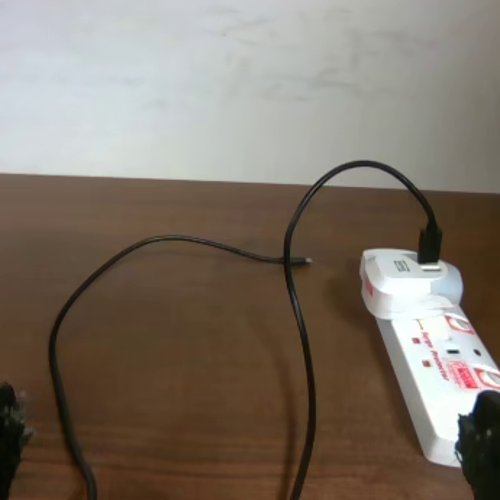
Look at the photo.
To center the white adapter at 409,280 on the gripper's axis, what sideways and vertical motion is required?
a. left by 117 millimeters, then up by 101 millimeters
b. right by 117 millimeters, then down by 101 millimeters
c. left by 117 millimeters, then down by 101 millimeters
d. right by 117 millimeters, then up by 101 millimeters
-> b. right by 117 millimeters, then down by 101 millimeters
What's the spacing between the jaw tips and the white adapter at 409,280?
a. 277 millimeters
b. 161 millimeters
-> a. 277 millimeters
